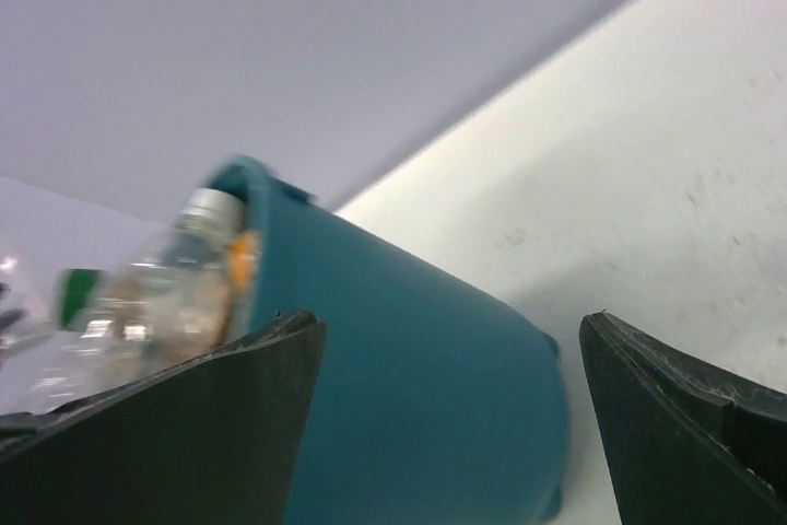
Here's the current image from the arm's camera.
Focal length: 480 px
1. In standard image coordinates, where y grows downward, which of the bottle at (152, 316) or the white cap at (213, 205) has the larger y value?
The bottle
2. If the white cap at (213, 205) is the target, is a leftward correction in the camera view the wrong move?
No
